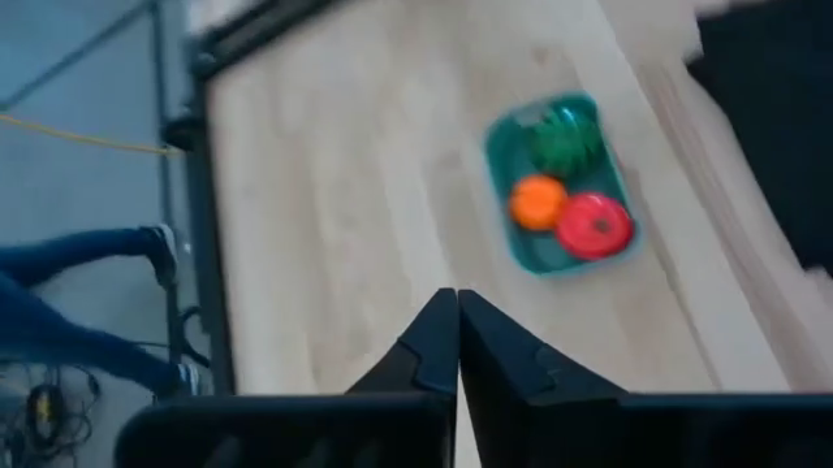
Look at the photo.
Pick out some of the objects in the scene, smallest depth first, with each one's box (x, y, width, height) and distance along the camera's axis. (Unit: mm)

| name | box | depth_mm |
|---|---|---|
| red round toy | [556, 192, 78, 68] | 331 |
| black cloth | [687, 0, 146, 273] | 332 |
| green toy vegetable | [528, 108, 75, 70] | 353 |
| orange round toy | [509, 174, 58, 56] | 371 |
| green plastic tray | [485, 94, 157, 183] | 392 |
| black cable bundle | [0, 363, 102, 105] | 1722 |

